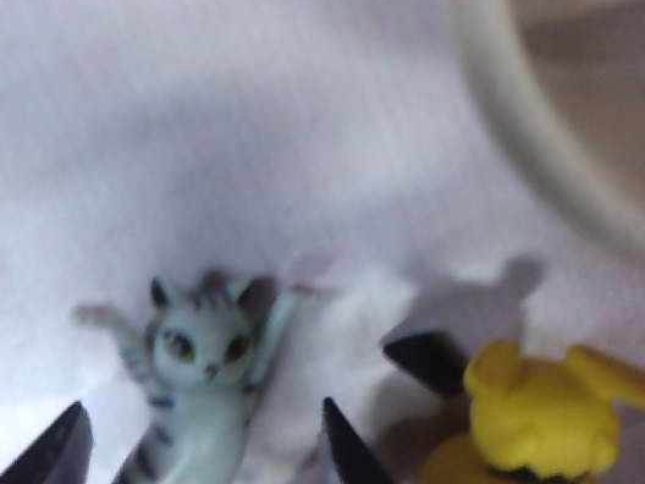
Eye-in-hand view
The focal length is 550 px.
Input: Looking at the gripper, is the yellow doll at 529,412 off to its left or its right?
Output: Right
